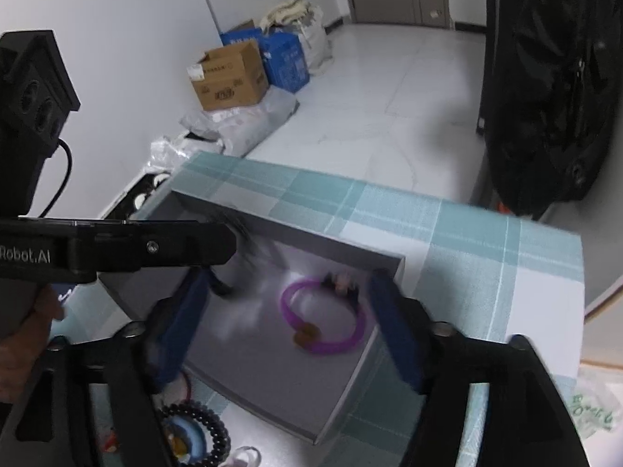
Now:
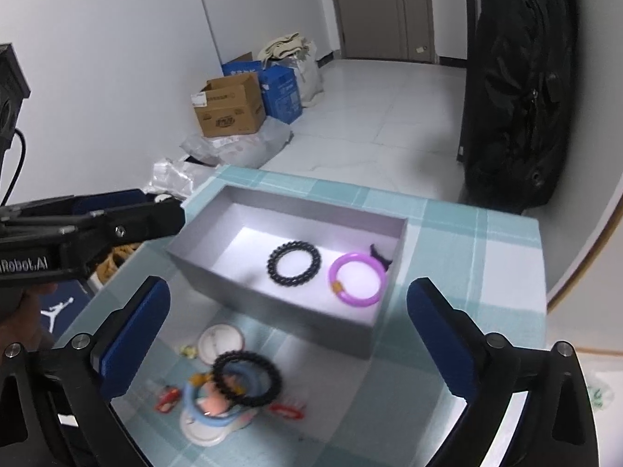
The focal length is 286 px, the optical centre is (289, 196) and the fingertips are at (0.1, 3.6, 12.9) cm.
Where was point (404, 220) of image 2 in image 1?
[402, 255]
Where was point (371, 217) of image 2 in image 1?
[356, 250]
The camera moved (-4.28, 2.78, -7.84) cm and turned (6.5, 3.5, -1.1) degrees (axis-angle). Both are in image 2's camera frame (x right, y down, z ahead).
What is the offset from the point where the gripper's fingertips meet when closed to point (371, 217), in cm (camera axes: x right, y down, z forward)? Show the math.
In image 1: (356, 250)
Lens distortion: small
Without the rotation = (356, 250) rotated by (-6.5, -3.5, 1.1) degrees = (338, 285)
Disparity in y = 285 - 217 = 68 px
Pixels from centre = 285 - 196 = 89 px
Depth = (focal length * move down - pixels from centre * move ahead) / disparity = (286 * 2.78 - 89 * (-7.84)) / 68 = (795.08 - (-697.76)) / 68 = 1492.84 / 68 = 22.0 cm
Right of the camera ≈ 6.5 cm
Down from the camera ≈ 1.7 cm
From the fingertips = (right, down, depth) - fingertips = (6.5, 1.7, 22.0) - (0.1, 3.6, 12.9) = (6.4, -1.9, 9.1) cm
Is that point where the fingertips would close? no
